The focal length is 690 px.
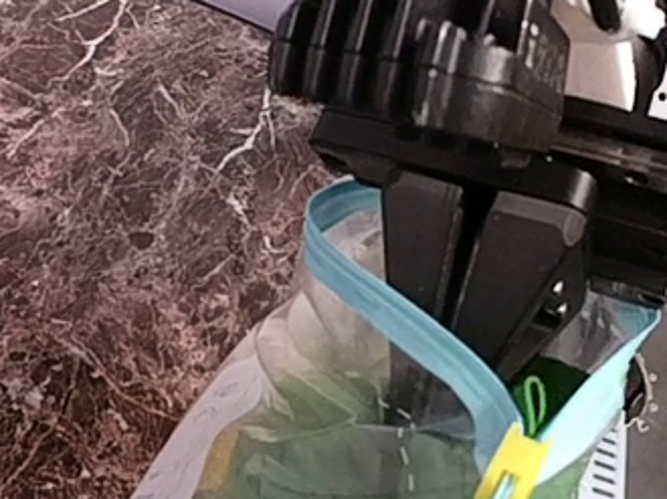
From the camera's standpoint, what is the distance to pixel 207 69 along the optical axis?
0.585 m

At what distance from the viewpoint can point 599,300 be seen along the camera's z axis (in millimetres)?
183

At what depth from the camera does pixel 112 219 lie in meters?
0.453

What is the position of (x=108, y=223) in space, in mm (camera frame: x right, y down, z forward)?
(-151, -17, 450)

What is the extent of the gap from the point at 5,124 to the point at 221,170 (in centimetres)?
17.0

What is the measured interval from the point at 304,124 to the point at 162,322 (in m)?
0.236

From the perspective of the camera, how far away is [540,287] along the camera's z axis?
0.474 ft

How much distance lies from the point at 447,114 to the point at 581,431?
0.072 m

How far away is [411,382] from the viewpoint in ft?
0.496

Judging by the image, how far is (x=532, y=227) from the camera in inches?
5.68

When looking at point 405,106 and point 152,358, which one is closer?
point 405,106

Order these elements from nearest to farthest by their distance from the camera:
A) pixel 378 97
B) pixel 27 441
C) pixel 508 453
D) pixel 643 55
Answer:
pixel 378 97 → pixel 508 453 → pixel 643 55 → pixel 27 441

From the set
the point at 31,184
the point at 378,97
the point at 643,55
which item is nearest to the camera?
the point at 378,97

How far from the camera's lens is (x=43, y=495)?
0.325 metres

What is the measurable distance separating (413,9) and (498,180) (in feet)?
0.247

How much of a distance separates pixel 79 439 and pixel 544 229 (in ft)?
0.976

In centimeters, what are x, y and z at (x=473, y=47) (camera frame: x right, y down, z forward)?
(1.6, -2.4, 7.9)

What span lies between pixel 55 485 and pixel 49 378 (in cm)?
6.3

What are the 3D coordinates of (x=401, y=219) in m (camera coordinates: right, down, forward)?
(0.016, -0.007, 0.159)

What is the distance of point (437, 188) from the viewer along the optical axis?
154 mm

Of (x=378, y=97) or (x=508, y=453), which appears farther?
(x=508, y=453)

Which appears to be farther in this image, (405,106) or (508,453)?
(508,453)

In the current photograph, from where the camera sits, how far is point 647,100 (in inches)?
6.72
